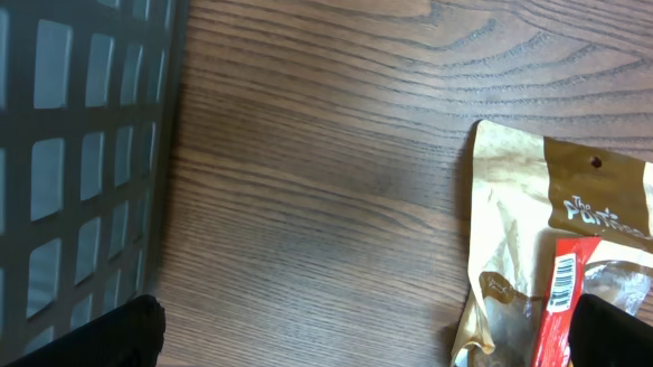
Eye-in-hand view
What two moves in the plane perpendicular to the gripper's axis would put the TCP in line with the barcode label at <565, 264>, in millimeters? 114 millimetres to the right, 53 millimetres down
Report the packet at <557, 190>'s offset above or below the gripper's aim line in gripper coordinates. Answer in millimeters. 21 millimetres down
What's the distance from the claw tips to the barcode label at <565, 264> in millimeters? about 155 millimetres
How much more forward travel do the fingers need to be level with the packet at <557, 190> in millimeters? about 116 millimetres
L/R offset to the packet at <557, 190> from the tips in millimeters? 115 millimetres to the right
